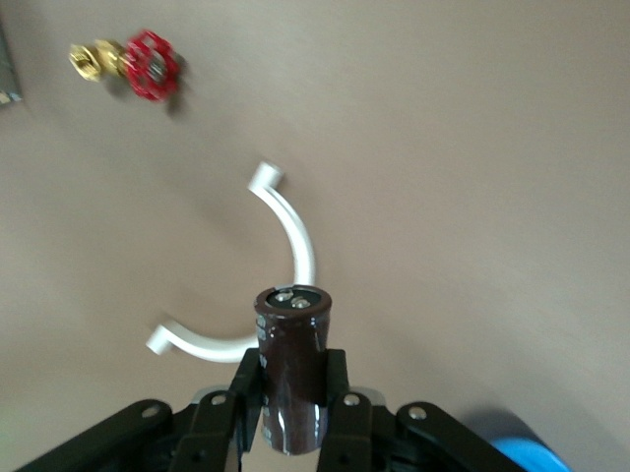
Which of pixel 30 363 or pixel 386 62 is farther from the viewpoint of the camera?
pixel 30 363

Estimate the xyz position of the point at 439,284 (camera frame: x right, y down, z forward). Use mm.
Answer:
(102, 37, 319)

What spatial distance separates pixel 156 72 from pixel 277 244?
6.63 inches

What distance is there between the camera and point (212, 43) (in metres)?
0.318

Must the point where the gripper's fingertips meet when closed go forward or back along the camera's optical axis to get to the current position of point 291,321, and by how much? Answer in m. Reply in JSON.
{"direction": "back", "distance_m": 0.025}

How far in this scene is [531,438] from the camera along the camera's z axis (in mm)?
327

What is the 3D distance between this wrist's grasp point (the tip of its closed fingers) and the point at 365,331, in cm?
17.9

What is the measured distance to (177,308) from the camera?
35.8 cm

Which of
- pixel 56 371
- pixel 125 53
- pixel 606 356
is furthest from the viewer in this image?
pixel 56 371

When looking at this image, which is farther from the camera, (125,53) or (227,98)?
(227,98)

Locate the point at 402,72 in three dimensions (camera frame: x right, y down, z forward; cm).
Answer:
(6.6, -13.3, 30.0)

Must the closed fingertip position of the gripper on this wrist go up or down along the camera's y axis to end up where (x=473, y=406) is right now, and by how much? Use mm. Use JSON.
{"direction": "down", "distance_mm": 83}

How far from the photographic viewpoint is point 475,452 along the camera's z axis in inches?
3.65

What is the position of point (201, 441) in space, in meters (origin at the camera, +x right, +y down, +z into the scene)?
(-0.028, 0.049, 0.092)

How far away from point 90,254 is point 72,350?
4.11 inches

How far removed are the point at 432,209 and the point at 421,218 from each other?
0.037 ft

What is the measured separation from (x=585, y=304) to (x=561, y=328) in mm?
27

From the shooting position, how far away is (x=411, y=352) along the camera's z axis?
33.1 centimetres

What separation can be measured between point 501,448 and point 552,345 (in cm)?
9.4

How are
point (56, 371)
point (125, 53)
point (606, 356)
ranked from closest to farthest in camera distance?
point (125, 53) < point (606, 356) < point (56, 371)

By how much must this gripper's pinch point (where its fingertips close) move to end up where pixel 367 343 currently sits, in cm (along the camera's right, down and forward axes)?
(5.4, 2.9, 17.2)

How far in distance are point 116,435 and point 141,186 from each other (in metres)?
0.288

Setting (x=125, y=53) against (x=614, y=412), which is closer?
(x=125, y=53)

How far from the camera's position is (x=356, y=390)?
12.4 centimetres

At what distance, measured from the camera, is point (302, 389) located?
0.146 metres

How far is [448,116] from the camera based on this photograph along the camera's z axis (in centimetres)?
30.0

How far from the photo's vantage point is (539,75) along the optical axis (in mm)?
286
